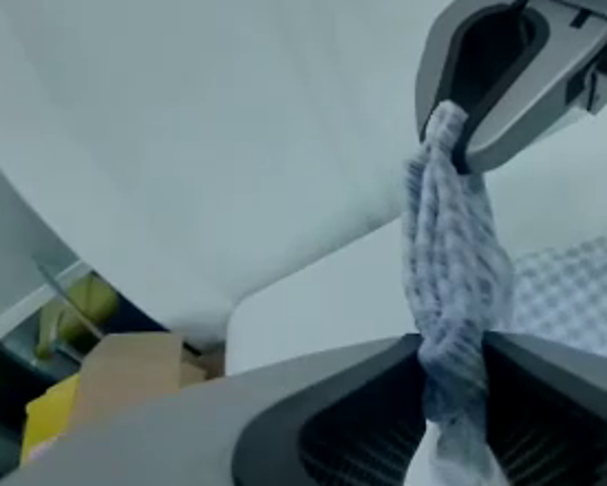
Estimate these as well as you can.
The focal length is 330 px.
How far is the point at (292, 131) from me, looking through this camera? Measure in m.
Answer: ~0.427 m
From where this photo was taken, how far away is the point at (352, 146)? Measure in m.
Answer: ~0.460 m
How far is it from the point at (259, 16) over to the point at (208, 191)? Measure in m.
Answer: ~0.215 m
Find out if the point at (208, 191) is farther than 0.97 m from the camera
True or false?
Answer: false
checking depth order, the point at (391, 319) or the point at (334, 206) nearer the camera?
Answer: the point at (391, 319)
